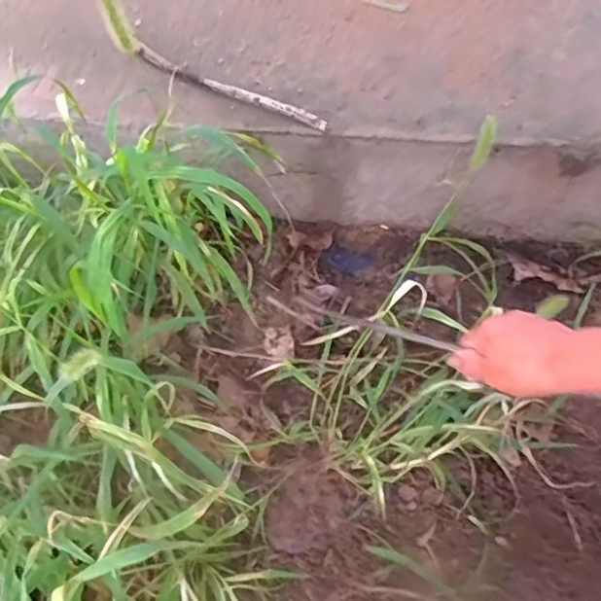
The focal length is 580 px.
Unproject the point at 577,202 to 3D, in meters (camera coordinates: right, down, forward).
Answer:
(0.319, -0.113, 0.669)

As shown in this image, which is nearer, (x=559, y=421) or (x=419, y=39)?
(x=559, y=421)

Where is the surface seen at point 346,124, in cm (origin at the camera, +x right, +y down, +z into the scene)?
(5.2, -19.7, 65.2)

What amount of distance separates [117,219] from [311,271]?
11.14 inches

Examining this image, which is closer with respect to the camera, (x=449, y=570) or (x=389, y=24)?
(x=449, y=570)

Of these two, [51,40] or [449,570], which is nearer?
[449,570]

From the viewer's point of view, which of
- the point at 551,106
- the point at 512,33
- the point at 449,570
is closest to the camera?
the point at 449,570

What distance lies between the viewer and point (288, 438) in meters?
0.59

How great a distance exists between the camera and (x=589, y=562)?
20.86 inches

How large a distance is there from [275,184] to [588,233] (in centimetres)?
38.3

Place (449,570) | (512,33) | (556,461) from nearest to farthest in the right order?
(449,570) < (556,461) < (512,33)

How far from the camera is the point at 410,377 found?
2.018 ft

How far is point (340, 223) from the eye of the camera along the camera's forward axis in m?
0.75

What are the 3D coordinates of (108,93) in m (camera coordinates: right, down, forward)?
(-0.235, -0.253, 0.710)

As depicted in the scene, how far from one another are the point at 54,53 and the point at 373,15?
435mm

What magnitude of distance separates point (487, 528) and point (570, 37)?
0.61m

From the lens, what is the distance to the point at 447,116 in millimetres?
657

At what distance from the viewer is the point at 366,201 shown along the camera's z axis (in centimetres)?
71.4

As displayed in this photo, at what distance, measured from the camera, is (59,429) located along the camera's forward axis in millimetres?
494

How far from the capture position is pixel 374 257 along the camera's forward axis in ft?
2.34

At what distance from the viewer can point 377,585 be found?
0.54 m

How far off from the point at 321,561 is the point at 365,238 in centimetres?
38.1

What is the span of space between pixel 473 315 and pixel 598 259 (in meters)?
0.17
